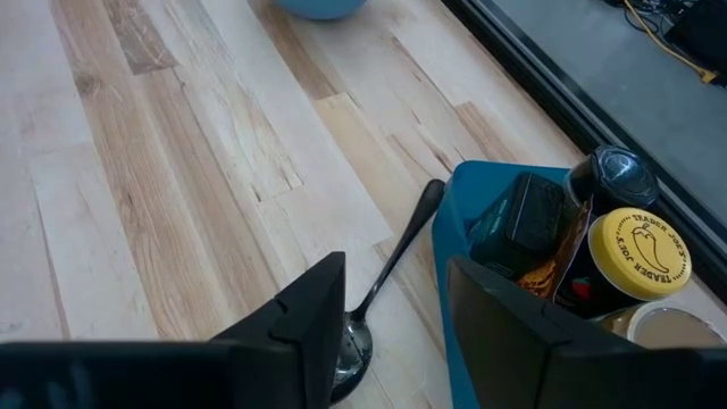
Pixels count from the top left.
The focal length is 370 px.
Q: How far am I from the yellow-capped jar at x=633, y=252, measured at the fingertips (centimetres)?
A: 15 cm, roughly.
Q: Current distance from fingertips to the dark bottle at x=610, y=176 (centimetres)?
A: 17 cm away.
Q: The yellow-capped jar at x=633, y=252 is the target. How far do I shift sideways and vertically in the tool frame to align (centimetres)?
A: Move 13 cm right and 3 cm down.
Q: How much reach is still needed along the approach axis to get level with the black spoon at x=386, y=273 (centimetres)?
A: Close to 14 cm.
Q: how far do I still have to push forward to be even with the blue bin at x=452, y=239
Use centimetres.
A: Approx. 12 cm.
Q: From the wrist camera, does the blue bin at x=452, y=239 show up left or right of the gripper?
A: It's right for the blue bin at x=452, y=239.
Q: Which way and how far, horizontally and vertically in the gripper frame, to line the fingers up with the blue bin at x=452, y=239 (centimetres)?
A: It's 5 cm right and 5 cm down.
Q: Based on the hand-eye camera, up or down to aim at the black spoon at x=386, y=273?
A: Down in the wrist-cam view.
